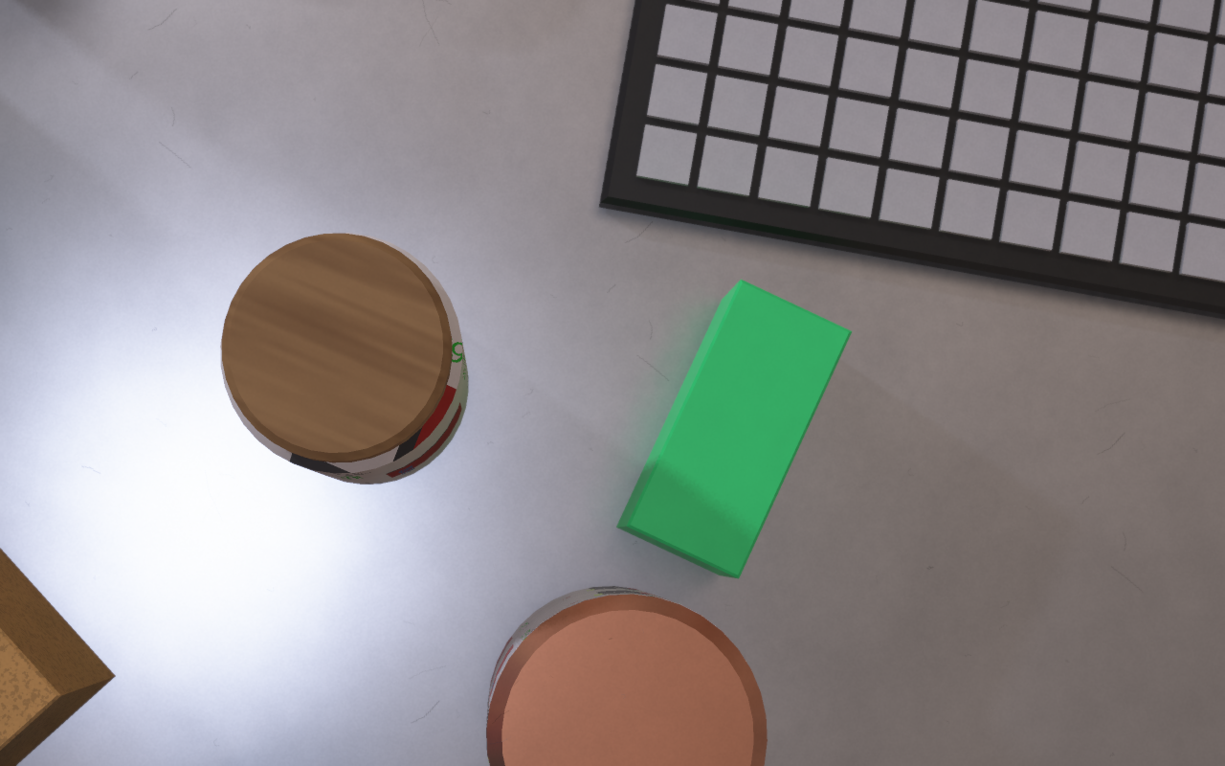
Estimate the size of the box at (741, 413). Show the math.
Physical size ≈ 7.9 cm
Opposite edges: (676, 554), (793, 303)
Size in pixels = √((793 − 676)² + (554 − 303)²) = 277 px
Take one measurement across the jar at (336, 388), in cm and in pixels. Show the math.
Physical size ≈ 6.2 cm
Opposite edges: (310, 469), (386, 241)
Size in pixels = √((386 − 310)² + (469 − 241)²) = 240 px
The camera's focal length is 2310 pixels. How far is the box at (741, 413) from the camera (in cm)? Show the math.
Depth = focal length × physical size / size in pixels = 2310 × 7.9 / 277 = 65.9 cm
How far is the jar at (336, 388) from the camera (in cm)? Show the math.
Depth = focal length × physical size / size in pixels = 2310 × 6.2 / 240 = 59.7 cm
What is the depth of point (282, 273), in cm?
56.9
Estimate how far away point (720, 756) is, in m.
0.604
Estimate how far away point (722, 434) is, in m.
0.662
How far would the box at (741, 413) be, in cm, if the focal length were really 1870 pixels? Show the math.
Depth = focal length × physical size / size in pixels = 1870 × 7.9 / 277 = 53.3 cm
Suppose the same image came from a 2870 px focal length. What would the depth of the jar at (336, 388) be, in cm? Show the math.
Depth = focal length × physical size / size in pixels = 2870 × 6.2 / 240 = 74.1 cm
